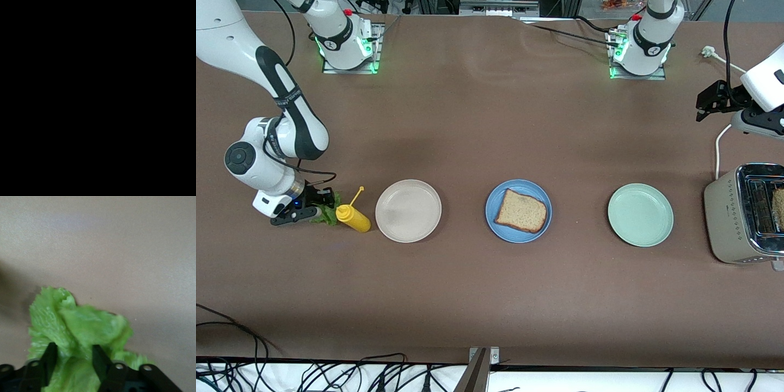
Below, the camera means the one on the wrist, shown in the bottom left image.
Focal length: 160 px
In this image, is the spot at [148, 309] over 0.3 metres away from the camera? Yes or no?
No.

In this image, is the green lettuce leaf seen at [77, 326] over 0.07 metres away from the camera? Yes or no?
Yes.

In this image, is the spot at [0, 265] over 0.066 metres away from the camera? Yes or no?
Yes.

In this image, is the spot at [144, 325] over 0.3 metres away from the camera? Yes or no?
No.

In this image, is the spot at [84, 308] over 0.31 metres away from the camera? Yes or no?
No.

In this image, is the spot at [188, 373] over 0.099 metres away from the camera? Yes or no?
Yes.

